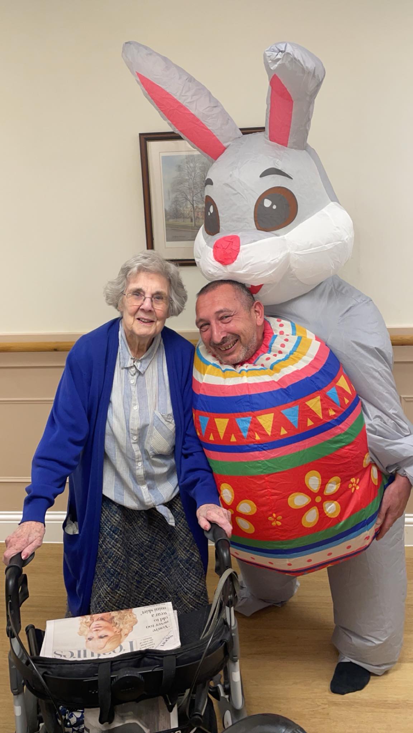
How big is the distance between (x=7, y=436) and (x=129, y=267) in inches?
54.1

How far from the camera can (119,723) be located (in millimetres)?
1351

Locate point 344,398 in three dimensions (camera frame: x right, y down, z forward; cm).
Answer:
(38, 9, 169)

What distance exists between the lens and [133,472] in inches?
71.6

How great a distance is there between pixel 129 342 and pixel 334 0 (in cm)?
153

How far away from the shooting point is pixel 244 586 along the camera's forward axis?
2.43 metres

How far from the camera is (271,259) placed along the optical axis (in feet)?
5.57

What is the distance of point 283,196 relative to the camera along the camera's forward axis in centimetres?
173

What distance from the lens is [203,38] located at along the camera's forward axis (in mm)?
2361

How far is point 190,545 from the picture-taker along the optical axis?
1.86 m

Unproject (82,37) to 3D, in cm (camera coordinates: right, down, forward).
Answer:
(-49, -129, 242)

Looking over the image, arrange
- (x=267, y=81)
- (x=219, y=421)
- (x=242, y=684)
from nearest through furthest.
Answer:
1. (x=219, y=421)
2. (x=242, y=684)
3. (x=267, y=81)

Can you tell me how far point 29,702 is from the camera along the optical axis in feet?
4.85

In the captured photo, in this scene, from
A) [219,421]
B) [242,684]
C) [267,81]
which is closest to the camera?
[219,421]

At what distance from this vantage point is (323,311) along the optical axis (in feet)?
6.07

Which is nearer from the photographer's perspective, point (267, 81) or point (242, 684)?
point (242, 684)

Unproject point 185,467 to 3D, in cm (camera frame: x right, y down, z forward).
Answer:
(-6, 29, 179)

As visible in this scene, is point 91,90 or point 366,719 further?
point 91,90

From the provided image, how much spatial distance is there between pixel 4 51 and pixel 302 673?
258cm

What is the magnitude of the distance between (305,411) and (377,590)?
72 centimetres

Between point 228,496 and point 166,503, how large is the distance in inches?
10.2

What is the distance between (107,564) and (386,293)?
5.00 feet

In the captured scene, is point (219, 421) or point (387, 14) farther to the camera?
point (387, 14)
